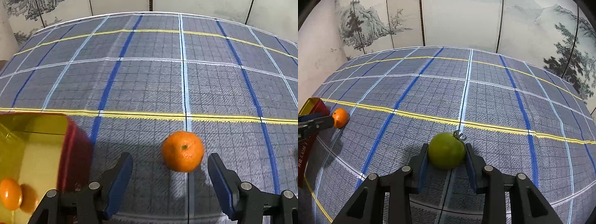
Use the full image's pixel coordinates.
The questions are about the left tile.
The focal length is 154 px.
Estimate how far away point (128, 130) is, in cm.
16.4
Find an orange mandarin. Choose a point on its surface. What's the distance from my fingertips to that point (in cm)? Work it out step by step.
Where the fingertips would meet: pixel (169, 154), depth ≈ 13.1 cm
Orange mandarin: pixel (183, 154), depth ≈ 12.4 cm
Ahead = object depth − fingertip depth = 12.4 − 13.1 = -0.7 cm
Right of the fingertips ≈ 1.2 cm
Down from the fingertips ≈ -0.2 cm
Total distance = √(ahead² + right² + down²) = √((-0.7)² + 1.2² + (-0.2)²) = 1.4 cm
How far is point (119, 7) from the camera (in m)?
0.679
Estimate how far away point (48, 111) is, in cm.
17.0
